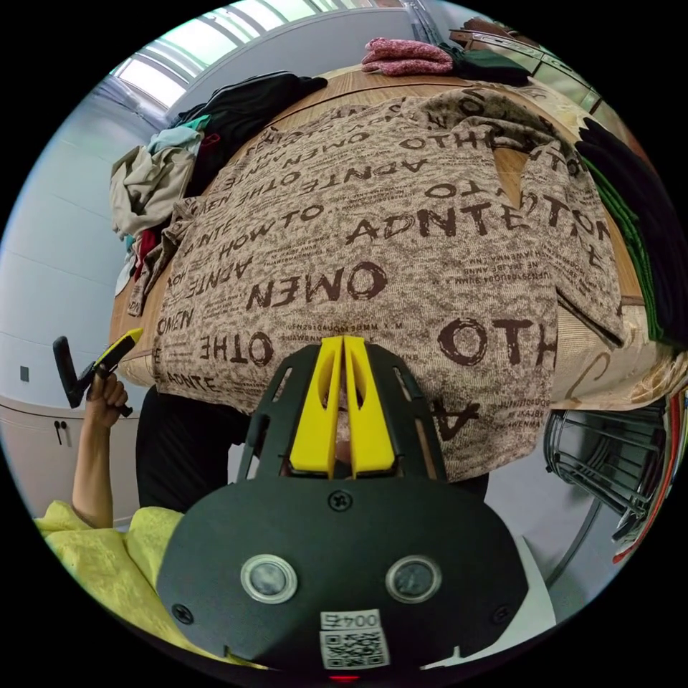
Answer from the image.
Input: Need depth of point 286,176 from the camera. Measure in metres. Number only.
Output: 0.24
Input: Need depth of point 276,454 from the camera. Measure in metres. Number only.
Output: 0.06
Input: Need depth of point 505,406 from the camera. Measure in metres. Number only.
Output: 0.11
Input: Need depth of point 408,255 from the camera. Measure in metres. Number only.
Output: 0.15
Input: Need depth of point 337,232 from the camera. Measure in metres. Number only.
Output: 0.18
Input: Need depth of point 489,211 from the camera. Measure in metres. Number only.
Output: 0.12
